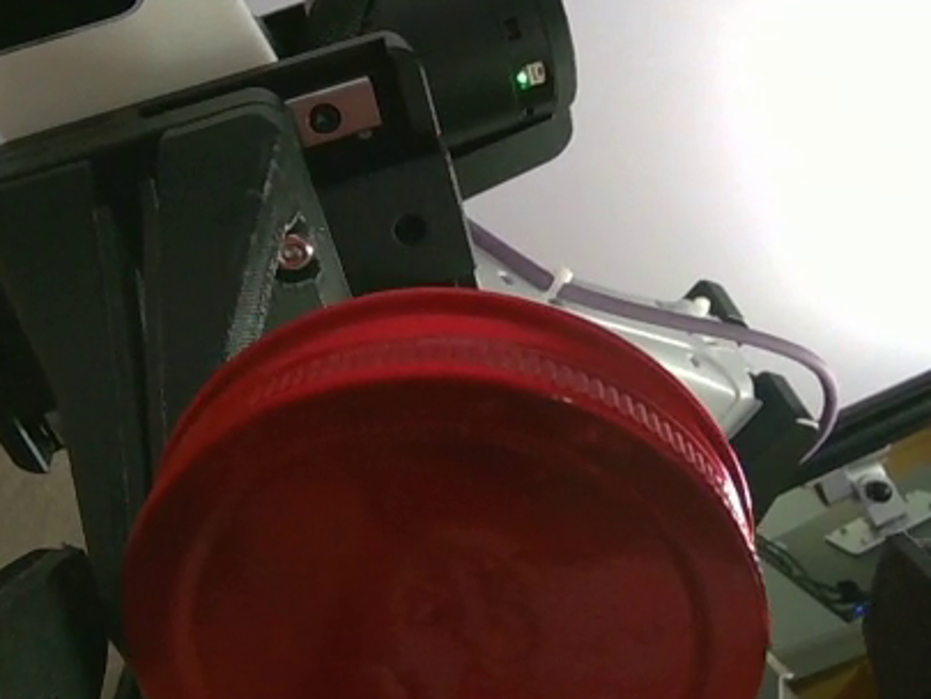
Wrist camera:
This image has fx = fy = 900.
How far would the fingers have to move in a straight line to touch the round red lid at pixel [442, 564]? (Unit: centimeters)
1.6 cm
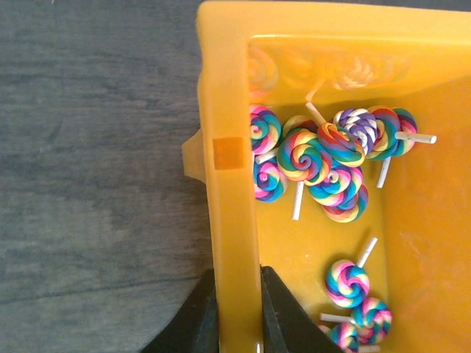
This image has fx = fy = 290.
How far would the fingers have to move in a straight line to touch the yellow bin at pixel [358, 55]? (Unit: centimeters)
8.4 cm
